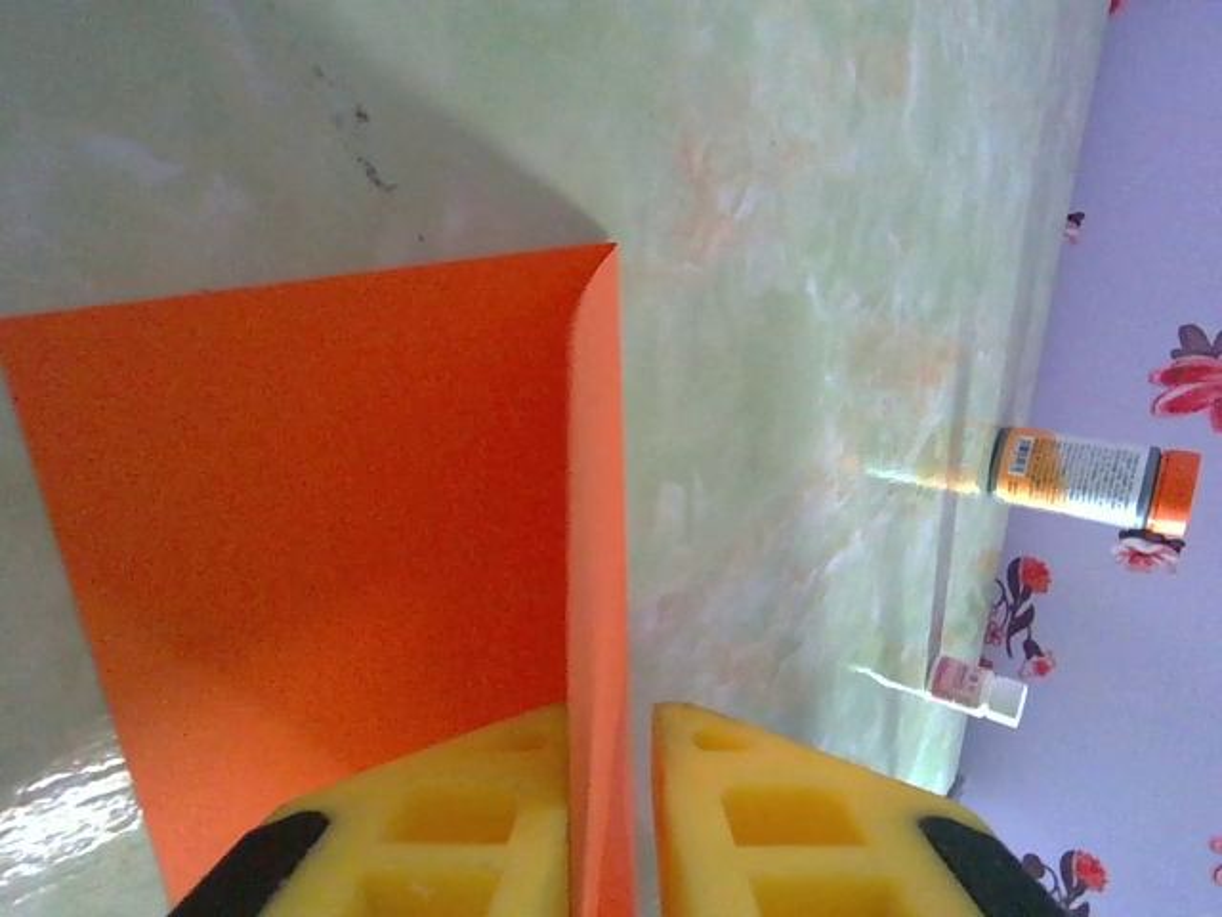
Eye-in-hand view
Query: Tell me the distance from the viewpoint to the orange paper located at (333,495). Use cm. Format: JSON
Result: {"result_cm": 10.5}
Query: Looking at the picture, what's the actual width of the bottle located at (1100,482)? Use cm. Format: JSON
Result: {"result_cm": 4.9}
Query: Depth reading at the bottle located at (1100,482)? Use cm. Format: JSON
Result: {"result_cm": 45.7}
